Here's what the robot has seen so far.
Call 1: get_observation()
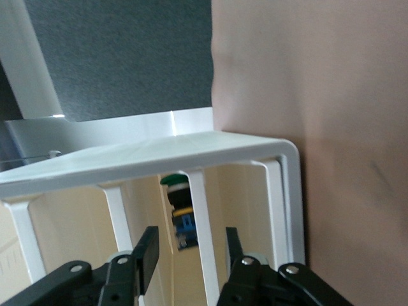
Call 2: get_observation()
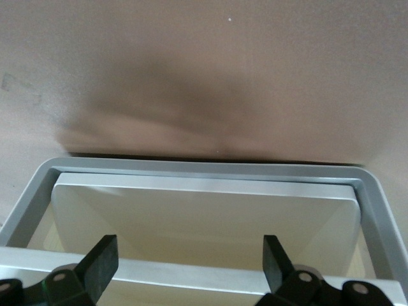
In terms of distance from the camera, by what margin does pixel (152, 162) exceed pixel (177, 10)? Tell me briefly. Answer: Pixel (152, 162) sits deeper in the scene than pixel (177, 10), by 10.2cm.
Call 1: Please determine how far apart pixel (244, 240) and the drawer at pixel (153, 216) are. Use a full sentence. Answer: The estimated distance from the drawer at pixel (153, 216) to pixel (244, 240) is 11.9cm.
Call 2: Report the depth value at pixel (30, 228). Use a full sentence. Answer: As far as I can tell, pixel (30, 228) is 19.5cm from the camera.
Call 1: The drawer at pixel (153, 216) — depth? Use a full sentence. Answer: In camera coordinates, the drawer at pixel (153, 216) has a depth of 28.0cm.
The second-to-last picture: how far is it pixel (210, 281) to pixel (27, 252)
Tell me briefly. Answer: distance from pixel (210, 281) to pixel (27, 252) is roughly 14.7cm
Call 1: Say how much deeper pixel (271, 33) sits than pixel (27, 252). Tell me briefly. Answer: With pixel (27, 252) set to zero depth, pixel (271, 33) sits at 6.0cm.
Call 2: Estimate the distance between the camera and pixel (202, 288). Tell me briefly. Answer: The camera is separated from pixel (202, 288) by 14.7cm.
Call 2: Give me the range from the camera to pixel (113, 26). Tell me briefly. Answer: The image puts pixel (113, 26) at a depth of 12.7cm.
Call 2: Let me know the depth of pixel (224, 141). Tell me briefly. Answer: The estimated depth of pixel (224, 141) from the camera is 19.3cm.
